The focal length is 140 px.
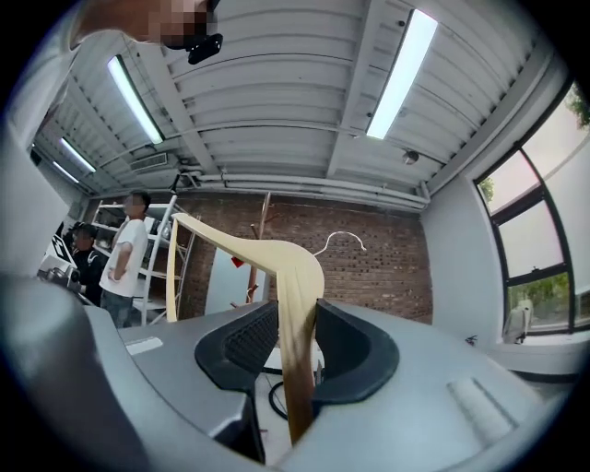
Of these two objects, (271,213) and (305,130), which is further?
(271,213)

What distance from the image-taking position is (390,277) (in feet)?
5.765

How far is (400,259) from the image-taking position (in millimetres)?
1848

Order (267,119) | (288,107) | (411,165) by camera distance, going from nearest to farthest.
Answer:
(288,107) < (267,119) < (411,165)

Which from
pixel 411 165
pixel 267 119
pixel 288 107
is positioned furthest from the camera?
pixel 411 165

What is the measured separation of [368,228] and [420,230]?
114.6 centimetres

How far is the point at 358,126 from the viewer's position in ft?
4.270

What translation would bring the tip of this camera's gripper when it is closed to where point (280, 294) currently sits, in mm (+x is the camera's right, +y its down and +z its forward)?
(-6, -3, 1)

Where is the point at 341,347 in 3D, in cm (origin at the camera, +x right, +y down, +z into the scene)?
(2.7, 6.8, 6.7)

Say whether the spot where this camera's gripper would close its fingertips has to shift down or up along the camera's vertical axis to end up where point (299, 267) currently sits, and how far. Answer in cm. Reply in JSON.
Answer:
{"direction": "up", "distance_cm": 2.2}

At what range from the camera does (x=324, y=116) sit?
1.278 meters

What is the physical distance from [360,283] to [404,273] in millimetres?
779

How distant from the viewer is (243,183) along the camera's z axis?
6.457ft

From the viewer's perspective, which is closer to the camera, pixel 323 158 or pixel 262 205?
pixel 323 158

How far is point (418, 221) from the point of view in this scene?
2.090 meters

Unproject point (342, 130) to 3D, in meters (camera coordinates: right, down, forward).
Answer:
(0.490, -1.089, 1.226)

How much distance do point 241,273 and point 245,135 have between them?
1.736 m

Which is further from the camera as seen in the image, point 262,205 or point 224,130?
point 262,205

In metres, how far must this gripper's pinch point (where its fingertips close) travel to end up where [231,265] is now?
1.270

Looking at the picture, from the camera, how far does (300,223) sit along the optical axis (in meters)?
2.039

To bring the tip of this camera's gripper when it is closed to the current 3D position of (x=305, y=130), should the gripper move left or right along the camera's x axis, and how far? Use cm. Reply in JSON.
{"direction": "right", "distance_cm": 12.4}

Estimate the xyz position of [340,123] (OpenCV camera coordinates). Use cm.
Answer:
(46.3, -114.0, 118.5)

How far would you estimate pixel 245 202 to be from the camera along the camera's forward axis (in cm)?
218.0

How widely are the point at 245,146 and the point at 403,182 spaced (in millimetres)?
2642

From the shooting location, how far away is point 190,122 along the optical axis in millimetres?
1244

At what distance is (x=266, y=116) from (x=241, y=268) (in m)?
1.715

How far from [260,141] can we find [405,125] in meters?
1.850
